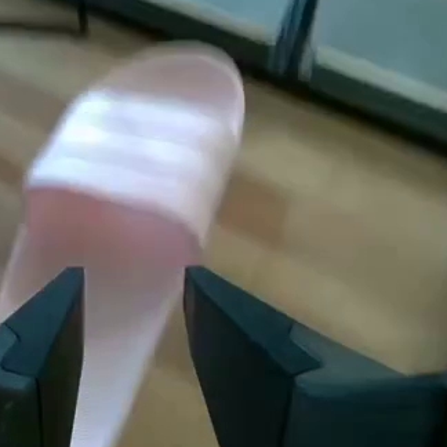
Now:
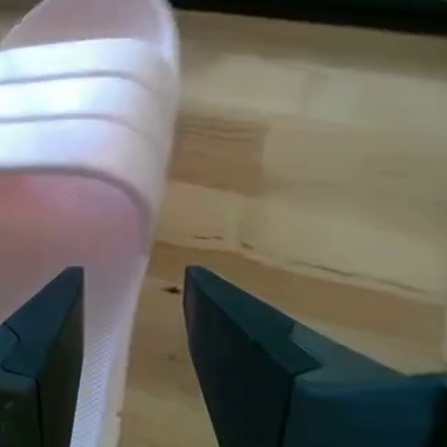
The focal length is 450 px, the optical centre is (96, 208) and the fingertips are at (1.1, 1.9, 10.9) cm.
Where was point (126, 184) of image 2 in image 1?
[184, 226]
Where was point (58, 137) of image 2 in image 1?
[142, 177]
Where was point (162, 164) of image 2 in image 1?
[212, 215]
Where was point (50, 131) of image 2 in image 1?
[137, 171]
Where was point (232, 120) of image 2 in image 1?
[268, 187]
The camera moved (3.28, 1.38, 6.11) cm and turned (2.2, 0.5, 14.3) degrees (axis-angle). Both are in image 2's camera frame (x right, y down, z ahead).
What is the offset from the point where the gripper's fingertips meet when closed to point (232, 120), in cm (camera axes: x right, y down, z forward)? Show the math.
Same point in image 1: (268, 187)
Lens distortion: small
Without the rotation = (268, 187) rotated by (-2.2, -0.5, -14.3) degrees = (255, 163)
Shift in y = 163 - 120 = 43 px
Pixels from centre = 163 - 208 = -45 px
Depth = (focal length × move down - pixels from centre × move ahead) / shift = (450 × 1.38 - (-45) × 6.11) / 43 = (621 - (-274.95)) / 43 = 895.95 / 43 = 20.8 cm
Right of the camera = (x - centre x) × depth / focal length = (232 - 96) × 20.8 / 450 = 6.3 cm
Down from the camera = (y - centre y) × depth / focal length = (120 - 208) × 20.8 / 450 = -4.1 cm
From the fingertips = (right, down, depth) - fingertips = (6.3, -4.1, 20.8) - (1.1, 1.9, 10.9) = (5.2, -6.0, 9.9) cm
If I closed now, would that point be between the fingertips? no
